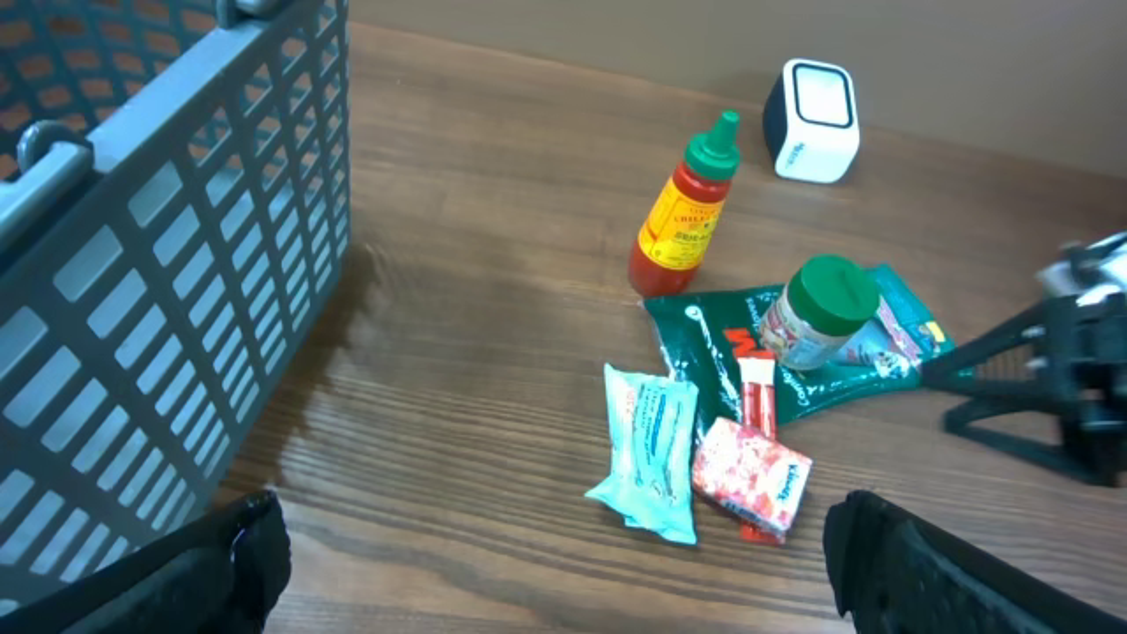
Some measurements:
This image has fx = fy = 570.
(1) Give your best guess for how wide the small red-silver packet at (x=749, y=472) is. Report lengths in meters.
Solution: Something like 0.075 m.
(2) I need the width of the yellow label at (x=678, y=228). Report lengths in meters.
Solution: Around 0.054 m, I'd say.
